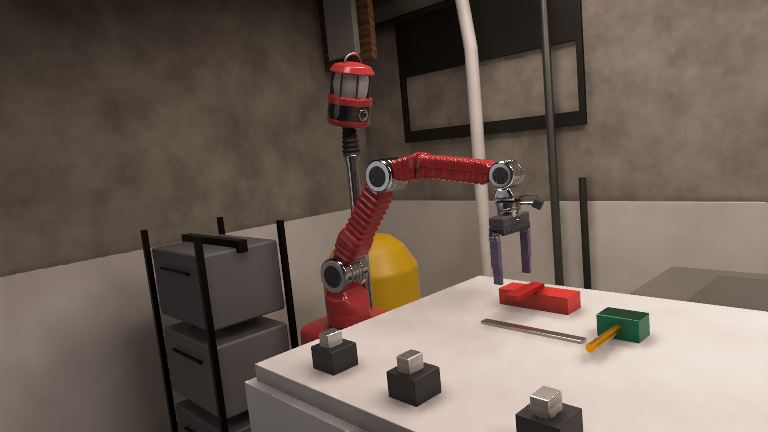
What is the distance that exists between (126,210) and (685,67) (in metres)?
2.61

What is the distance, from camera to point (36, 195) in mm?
2350

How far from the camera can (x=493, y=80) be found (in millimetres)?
2907

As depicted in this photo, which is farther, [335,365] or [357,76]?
[357,76]

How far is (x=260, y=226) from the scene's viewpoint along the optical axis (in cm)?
312.2

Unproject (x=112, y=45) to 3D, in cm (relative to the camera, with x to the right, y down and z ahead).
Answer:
(-129.1, -81.1, 255.1)

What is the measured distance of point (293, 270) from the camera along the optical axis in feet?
10.75

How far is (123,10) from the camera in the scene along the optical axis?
2.58m

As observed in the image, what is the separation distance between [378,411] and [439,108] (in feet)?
8.18

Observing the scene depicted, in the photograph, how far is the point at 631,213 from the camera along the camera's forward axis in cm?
246.9

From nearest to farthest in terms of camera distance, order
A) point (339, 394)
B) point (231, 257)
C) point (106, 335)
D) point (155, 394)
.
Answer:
1. point (339, 394)
2. point (231, 257)
3. point (106, 335)
4. point (155, 394)

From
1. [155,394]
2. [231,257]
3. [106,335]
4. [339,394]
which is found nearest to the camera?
[339,394]

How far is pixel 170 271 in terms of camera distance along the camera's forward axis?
2.18m

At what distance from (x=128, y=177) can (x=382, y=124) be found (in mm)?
1613

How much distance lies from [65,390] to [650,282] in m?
2.56

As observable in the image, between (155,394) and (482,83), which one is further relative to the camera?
(482,83)

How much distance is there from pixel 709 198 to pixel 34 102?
292.2 cm

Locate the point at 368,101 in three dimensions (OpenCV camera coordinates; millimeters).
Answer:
(-55, -405, 1898)

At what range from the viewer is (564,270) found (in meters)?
2.75

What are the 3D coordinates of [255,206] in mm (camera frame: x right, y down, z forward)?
(-744, -55, 3107)

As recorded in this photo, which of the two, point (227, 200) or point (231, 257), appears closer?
point (231, 257)

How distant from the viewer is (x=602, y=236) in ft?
8.48

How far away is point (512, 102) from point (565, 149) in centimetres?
39.0
